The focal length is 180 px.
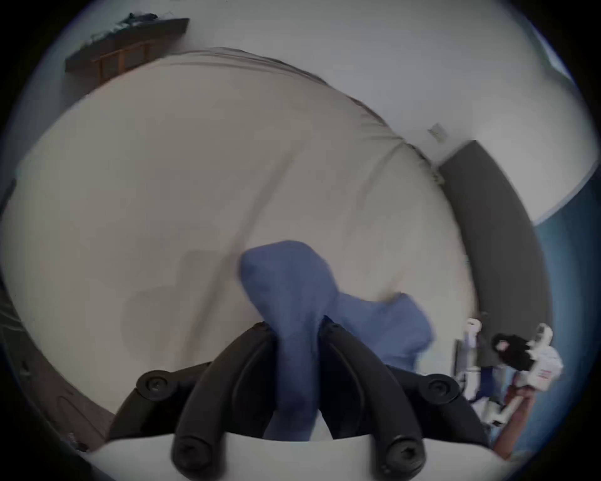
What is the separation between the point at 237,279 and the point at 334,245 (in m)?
0.166

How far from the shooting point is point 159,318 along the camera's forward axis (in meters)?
0.143

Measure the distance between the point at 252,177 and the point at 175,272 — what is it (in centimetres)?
18.7

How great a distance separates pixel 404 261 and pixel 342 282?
213 mm

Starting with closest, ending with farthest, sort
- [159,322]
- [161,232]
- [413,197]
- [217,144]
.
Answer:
[159,322] → [161,232] → [217,144] → [413,197]

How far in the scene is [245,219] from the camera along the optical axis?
24.1cm

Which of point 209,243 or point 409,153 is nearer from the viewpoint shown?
point 209,243

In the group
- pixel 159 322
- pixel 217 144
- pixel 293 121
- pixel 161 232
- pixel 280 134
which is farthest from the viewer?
pixel 293 121

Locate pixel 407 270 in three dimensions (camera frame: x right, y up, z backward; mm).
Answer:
(256, -70, -375)

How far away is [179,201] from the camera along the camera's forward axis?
20.4cm

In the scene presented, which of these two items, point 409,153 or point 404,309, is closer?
point 404,309

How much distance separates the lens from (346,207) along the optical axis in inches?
13.89

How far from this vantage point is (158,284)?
0.156 m

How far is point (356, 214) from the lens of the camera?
0.356m

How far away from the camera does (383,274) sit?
0.328 meters

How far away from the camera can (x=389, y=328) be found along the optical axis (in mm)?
217

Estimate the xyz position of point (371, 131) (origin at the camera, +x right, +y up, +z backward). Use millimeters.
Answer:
(328, 508, -688)

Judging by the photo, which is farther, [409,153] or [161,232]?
[409,153]

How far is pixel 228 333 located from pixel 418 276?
1.467ft

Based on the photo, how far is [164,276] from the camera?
163 mm

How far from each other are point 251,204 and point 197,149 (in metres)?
0.149

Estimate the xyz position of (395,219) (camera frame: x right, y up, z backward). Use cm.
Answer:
(25.4, 5.8, -43.4)

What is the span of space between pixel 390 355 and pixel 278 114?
0.575m
